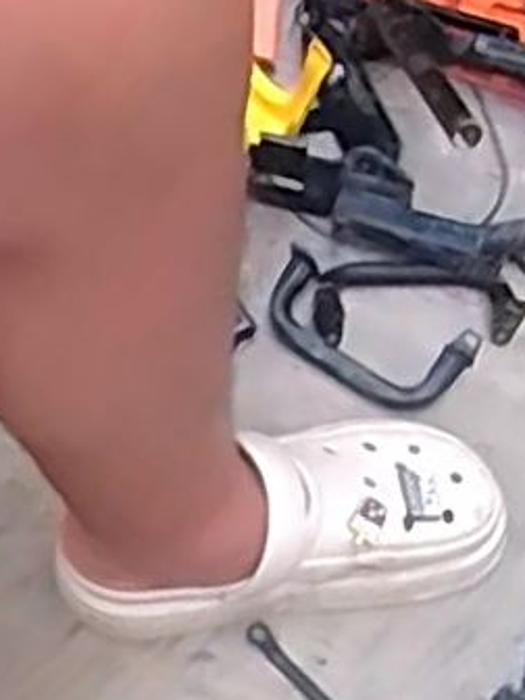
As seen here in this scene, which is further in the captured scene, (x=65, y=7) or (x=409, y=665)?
(x=409, y=665)

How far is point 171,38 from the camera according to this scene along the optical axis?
14.03 inches

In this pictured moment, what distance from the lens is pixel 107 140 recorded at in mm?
374

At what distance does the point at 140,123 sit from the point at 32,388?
147 mm

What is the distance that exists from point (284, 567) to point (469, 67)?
49.9cm

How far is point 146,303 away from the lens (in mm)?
431

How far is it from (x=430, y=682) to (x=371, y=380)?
0.675 feet

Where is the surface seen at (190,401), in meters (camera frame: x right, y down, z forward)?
(-0.029, 0.020, 0.506)

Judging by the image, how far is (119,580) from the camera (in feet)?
2.418

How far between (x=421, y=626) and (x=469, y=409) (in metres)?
0.170

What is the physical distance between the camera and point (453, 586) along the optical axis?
796mm

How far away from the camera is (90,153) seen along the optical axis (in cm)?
37.6

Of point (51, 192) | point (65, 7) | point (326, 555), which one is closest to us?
point (65, 7)

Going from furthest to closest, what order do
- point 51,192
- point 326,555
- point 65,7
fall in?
point 326,555 → point 51,192 → point 65,7

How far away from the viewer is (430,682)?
0.772 metres

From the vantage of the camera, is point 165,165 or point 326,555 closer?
point 165,165

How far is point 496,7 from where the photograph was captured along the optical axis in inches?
42.37

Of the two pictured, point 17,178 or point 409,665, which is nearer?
point 17,178

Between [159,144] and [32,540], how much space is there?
18.66 inches

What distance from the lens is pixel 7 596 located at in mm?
784

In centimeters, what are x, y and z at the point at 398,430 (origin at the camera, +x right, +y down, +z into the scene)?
(8.7, 5.1, 81.7)

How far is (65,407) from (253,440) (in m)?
0.280

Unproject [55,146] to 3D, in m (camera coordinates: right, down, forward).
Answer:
(-0.061, -0.060, 0.371)
